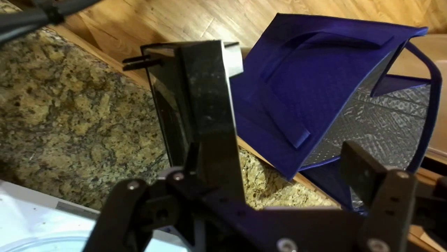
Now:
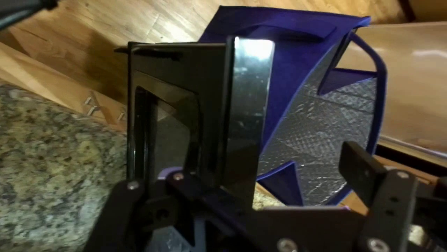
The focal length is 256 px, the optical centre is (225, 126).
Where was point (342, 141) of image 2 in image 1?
[390, 144]
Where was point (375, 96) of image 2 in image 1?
[428, 102]
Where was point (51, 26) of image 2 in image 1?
[122, 26]
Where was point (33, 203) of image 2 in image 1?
[124, 171]
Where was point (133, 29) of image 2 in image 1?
[188, 31]
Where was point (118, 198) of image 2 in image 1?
on the gripper
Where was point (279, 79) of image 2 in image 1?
[335, 81]
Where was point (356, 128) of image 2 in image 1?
[406, 132]
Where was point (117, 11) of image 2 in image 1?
[176, 14]
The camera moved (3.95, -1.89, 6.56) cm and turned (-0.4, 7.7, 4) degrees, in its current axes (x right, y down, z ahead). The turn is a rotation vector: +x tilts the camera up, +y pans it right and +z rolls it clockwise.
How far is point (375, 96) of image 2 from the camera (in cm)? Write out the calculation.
Match in image 1: (428, 102)
Lens distortion: small
Corrected for the turn = (428, 102) rotated by (0.4, -7.7, -4) degrees = (375, 91)
Shift in y = 91 - 96 = -5 px, too small to triangulate
Depth ≈ 49.9 cm
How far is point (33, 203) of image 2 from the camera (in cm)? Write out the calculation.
Match in image 1: (124, 171)
Lens distortion: small
Corrected for the turn = (124, 171) rotated by (0.4, -7.7, -4) degrees = (86, 181)
Shift in x = 86 - 33 = 53 px
Pixels from centre = 86 - 225 = -139 px
Depth = (focal length × move right - pixels from centre × move ahead) / shift = (256 × 3.95 - (-139) × 6.56) / 53 = (1011.2 - (-911.84)) / 53 = 1923.04 / 53 = 36.3 cm
